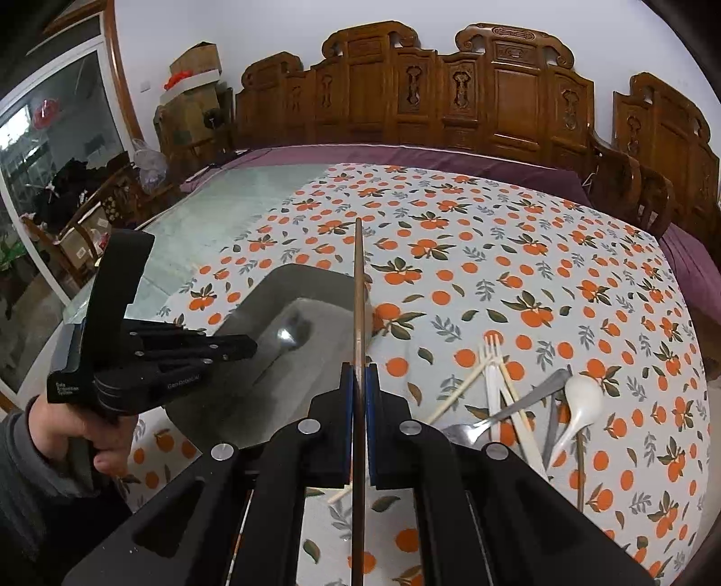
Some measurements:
Range to point (279, 415)? Roughly is fine. -> Looks like 24 cm.
Let me know the depth of point (211, 162). Roughly is fine. -> Point (211, 162) sits about 151 cm away.
Compute the depth of point (267, 83) in camera coordinates. Roughly is fine. -> 127 cm, roughly.
What is the depth value of point (288, 100)? Roughly is fine. -> 129 cm.
Report the depth difference of point (406, 350) with respect to point (324, 414). Roughly is fine. -> 18 cm behind.
how far away is point (288, 100) from point (324, 414)
Roughly is fine. -> roughly 178 cm
For this image, determine the depth of point (176, 403). Roughly is fine. -> Depth: 21 cm.
